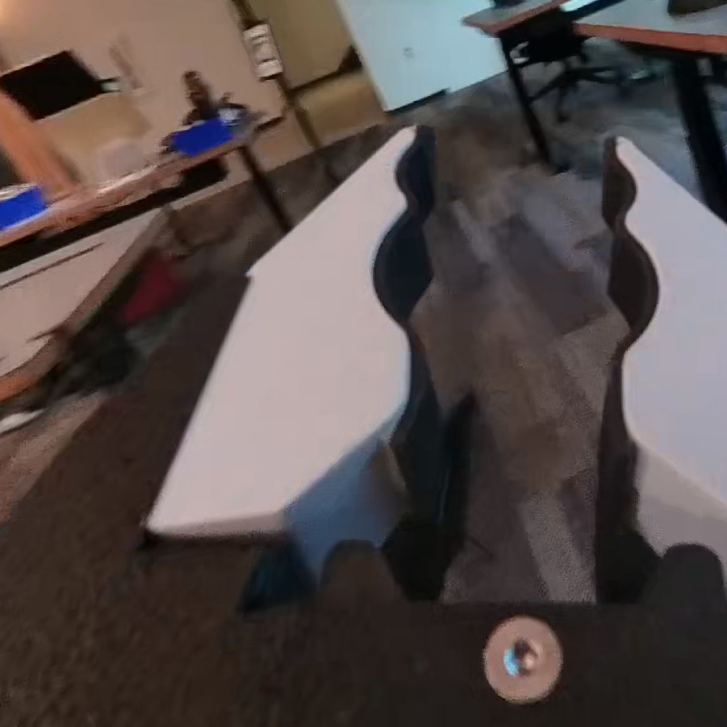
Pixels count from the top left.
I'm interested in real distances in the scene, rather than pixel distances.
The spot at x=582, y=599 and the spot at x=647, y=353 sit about 126.7 cm from each other.
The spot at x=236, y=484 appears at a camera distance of 7.6 cm.
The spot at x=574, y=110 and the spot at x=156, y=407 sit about 390.2 cm from each other.
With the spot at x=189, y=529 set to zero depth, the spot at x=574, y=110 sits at 338.8 cm.
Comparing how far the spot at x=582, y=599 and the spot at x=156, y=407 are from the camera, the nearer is the spot at x=156, y=407.
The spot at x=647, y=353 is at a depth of 7.7 cm.
